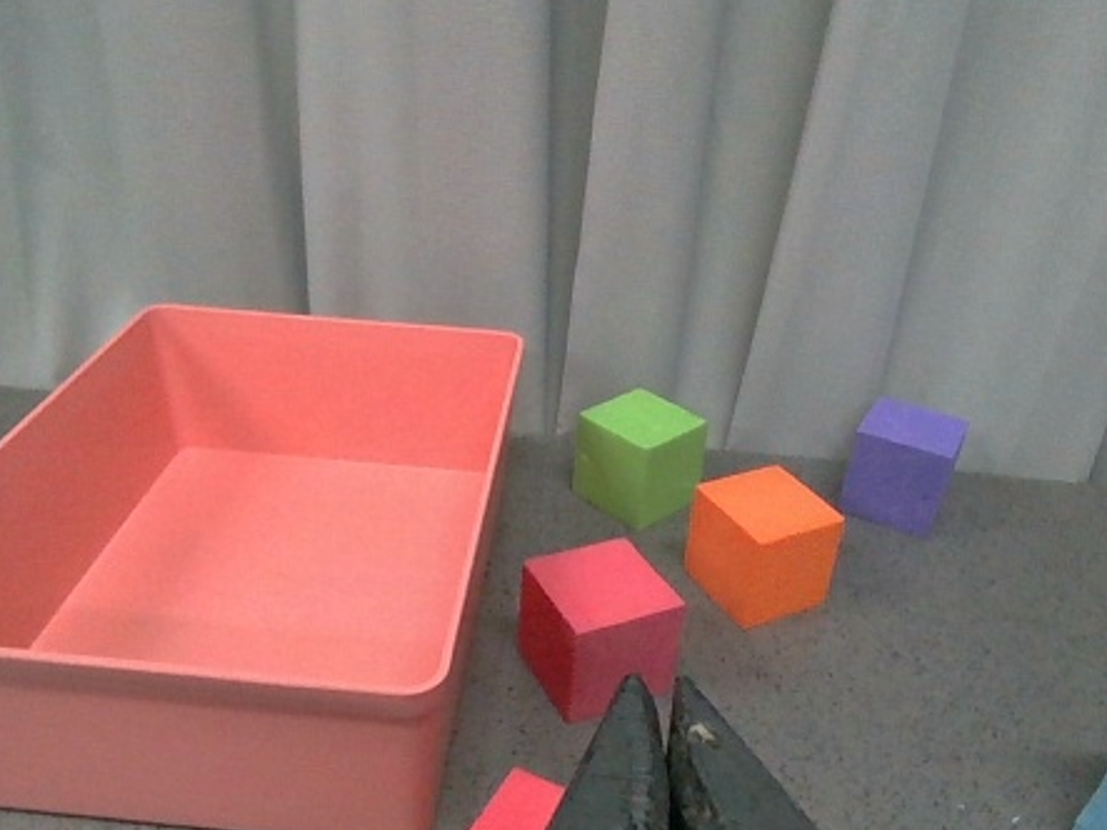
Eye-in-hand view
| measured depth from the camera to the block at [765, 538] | 0.53m |
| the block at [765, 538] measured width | 0.09m |
